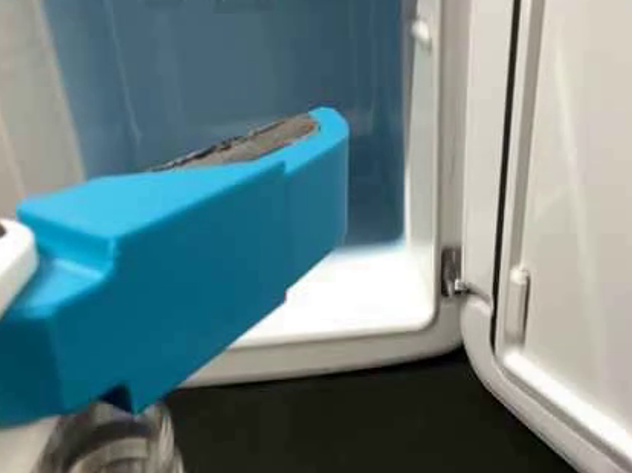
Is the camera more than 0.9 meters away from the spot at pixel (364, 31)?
No.
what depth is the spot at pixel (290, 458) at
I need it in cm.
33.0 centimeters.
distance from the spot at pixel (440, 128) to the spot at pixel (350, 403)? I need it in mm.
154 millimeters.
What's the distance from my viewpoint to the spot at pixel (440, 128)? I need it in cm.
32.5 centimeters.
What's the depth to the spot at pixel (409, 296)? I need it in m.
0.395 meters.
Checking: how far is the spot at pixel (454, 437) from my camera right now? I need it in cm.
33.5 centimeters.
